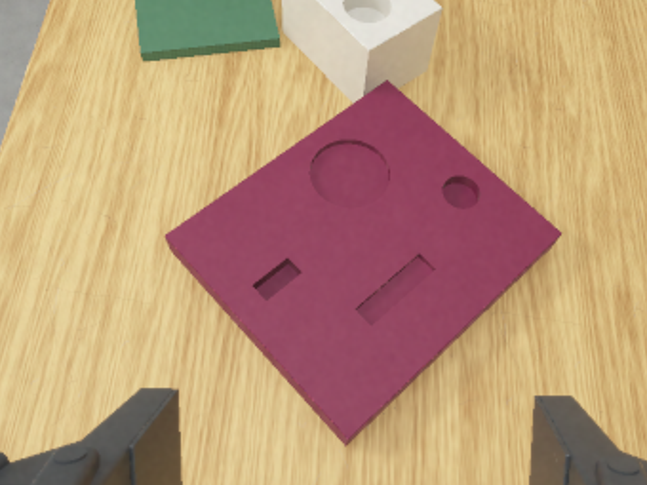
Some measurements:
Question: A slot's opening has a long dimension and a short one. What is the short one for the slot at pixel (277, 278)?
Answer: 13 millimetres

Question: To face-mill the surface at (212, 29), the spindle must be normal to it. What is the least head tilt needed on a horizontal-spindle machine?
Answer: 90°

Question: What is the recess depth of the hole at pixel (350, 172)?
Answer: 5 millimetres

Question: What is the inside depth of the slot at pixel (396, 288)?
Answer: 5 millimetres

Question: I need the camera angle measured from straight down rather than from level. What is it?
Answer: 26°

